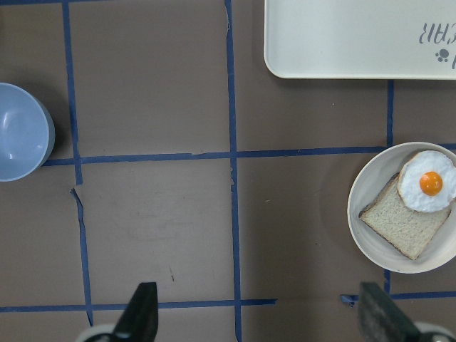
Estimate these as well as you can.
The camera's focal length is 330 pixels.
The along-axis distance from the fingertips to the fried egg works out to 32 centimeters.
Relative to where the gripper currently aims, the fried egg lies 27 centimeters right and 0 centimeters up.
